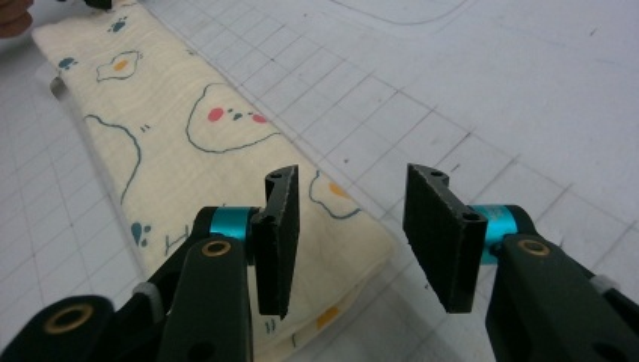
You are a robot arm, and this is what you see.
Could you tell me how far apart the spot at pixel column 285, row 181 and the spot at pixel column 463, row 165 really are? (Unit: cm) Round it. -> 8
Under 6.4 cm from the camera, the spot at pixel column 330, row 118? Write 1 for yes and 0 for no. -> 0
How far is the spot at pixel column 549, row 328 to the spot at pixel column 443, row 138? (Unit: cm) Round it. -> 10
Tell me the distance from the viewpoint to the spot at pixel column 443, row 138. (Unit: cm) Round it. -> 13
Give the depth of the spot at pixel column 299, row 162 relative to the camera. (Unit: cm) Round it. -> 13
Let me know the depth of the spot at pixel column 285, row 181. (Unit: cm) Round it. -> 9
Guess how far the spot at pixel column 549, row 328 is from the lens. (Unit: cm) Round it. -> 5
